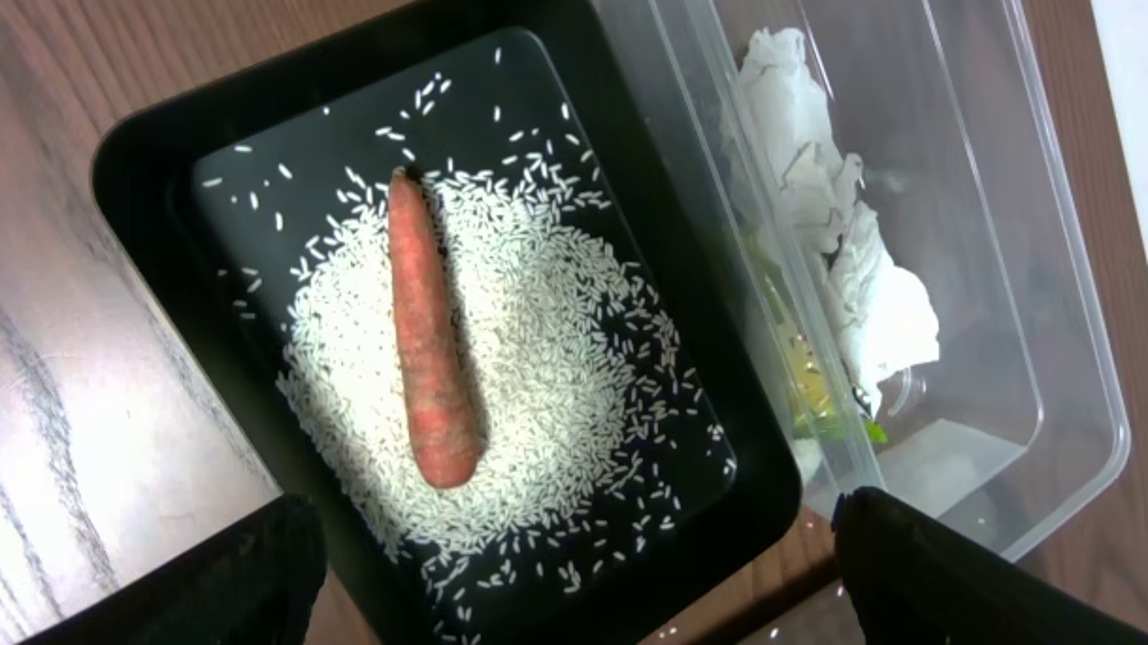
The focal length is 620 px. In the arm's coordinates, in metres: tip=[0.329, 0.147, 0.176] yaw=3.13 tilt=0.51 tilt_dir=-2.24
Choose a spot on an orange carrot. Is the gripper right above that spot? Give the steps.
Orange carrot: pixel (443, 434)
Going straight down, the gripper lands at: (442, 367)
Gap right in the picture ~ 0.001 m
Gap up in the picture ~ -0.028 m
Picture right, in the arm's axes = (cos(yaw), sin(yaw)) = (cos(3.13), sin(3.13)) = (-1.000, 0.012)
Picture up, in the arm's axes = (-sin(yaw), cos(yaw)) = (-0.012, -1.000)
Move = gap right * picture right + gap up * picture up = 0.001 * (-1.000, 0.012) + (-0.028) * (-0.012, -1.000) = (-0.001, 0.028) m
New position = tip + move = (0.329, 0.147) + (-0.001, 0.028) = (0.328, 0.175) m
Distance to move = sqrt((-0.001)**2 + 0.028**2) = 0.028 m
Lined up (within 0.02 m)? 0.028 >= 0.02, so no
